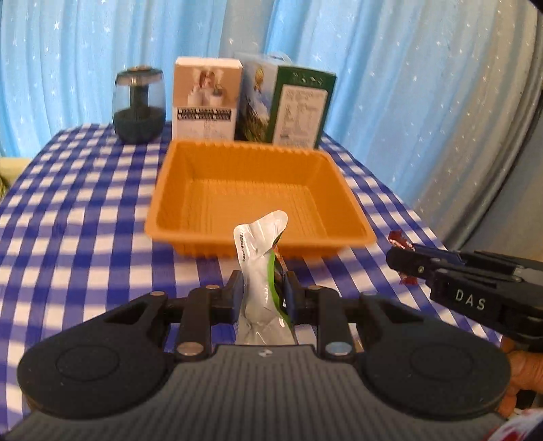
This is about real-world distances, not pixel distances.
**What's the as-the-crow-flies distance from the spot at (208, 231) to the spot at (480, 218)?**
Approximately 51.8 inches.

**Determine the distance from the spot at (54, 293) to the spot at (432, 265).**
Approximately 15.0 inches.

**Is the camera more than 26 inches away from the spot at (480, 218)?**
Yep.

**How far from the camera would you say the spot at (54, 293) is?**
Approximately 8.4 inches.

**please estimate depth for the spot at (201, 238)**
Approximately 9.8 inches.

